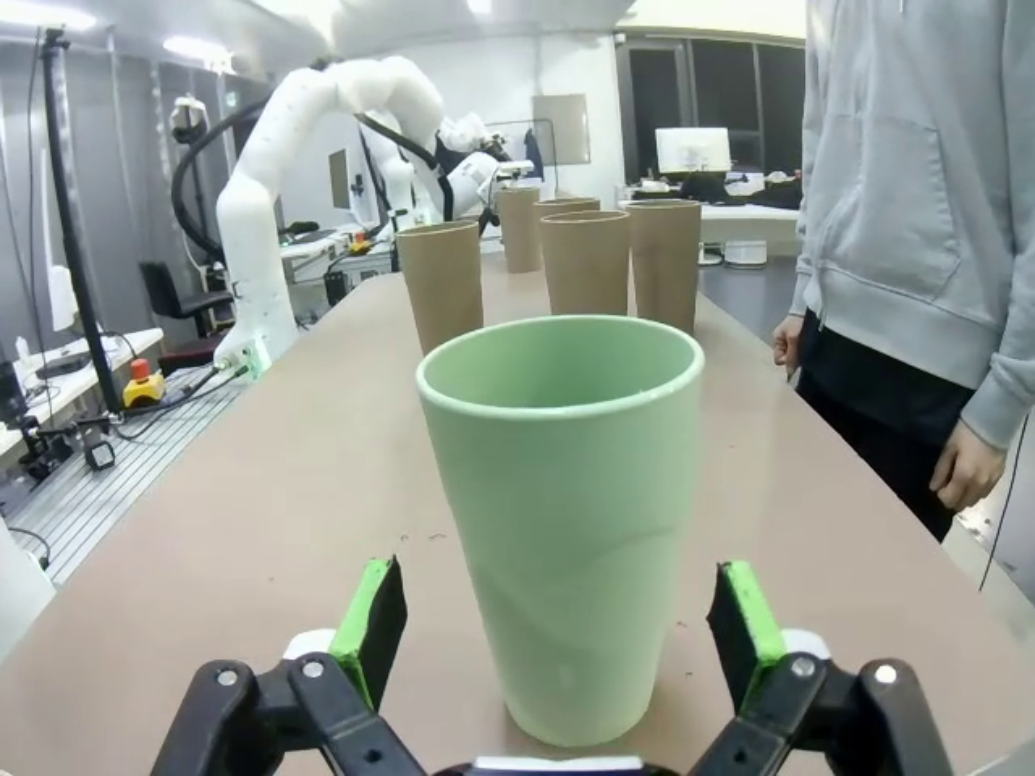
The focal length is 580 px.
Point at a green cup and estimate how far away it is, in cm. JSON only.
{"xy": [566, 518], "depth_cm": 13.9}
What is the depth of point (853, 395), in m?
0.646
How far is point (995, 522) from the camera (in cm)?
145.0
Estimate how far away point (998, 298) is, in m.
0.462
